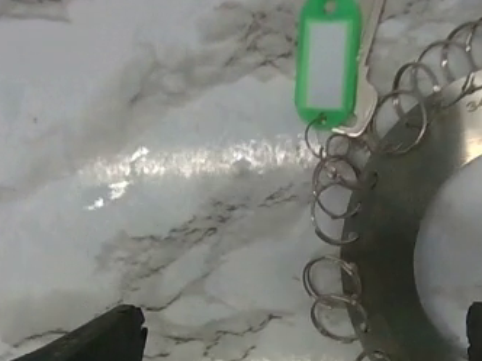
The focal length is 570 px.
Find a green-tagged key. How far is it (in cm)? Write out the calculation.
Position in the image: (331, 19)
Opposite edges: (298, 56), (356, 60)
Size in the image = sqrt((356 - 298)**2 + (60 - 56)**2) = 58 px
Physical size ~ 2.2 cm
Depth = focal length * physical size / size in the image = 570 * 2.2 / 58 = 21.6 cm
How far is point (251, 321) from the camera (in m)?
0.229
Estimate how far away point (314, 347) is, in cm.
22.6
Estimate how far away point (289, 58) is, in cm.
21.0
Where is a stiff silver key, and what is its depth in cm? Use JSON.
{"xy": [368, 96], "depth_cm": 20.7}
